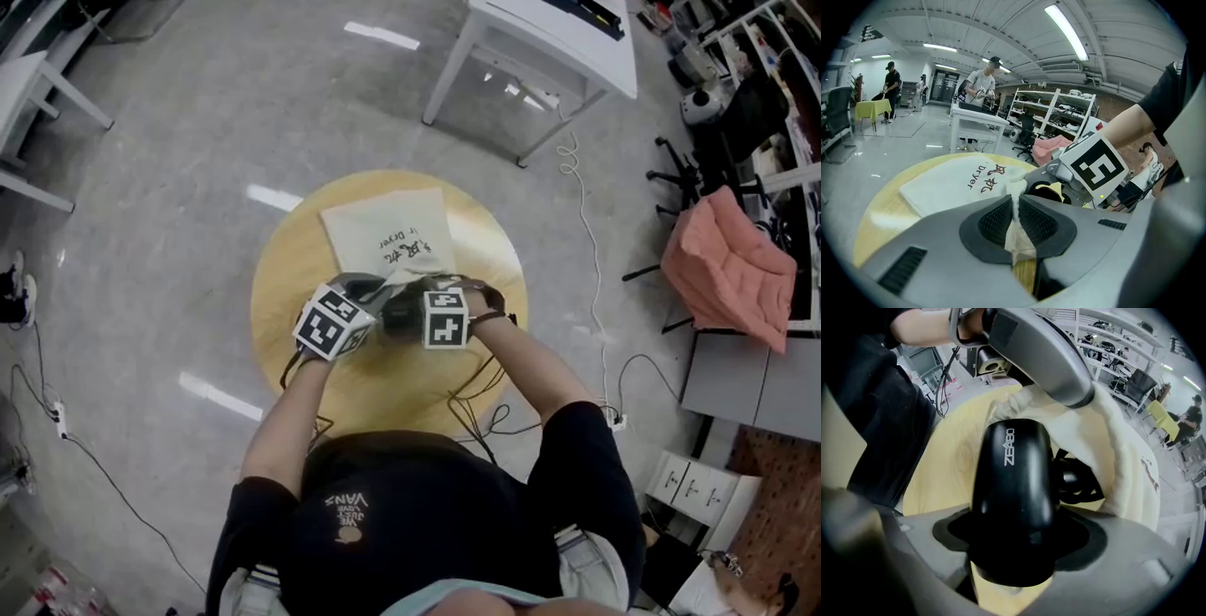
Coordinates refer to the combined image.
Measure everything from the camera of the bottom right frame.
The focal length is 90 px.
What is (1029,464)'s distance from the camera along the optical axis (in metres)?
0.10

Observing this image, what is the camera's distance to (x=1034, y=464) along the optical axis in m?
0.10

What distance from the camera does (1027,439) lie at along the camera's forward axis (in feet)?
0.33

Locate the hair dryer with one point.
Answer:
[1013,465]

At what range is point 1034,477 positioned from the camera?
0.09m

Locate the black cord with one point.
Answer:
[1080, 480]

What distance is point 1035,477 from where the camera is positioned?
0.09 metres

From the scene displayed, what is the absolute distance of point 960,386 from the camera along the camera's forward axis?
198.7cm
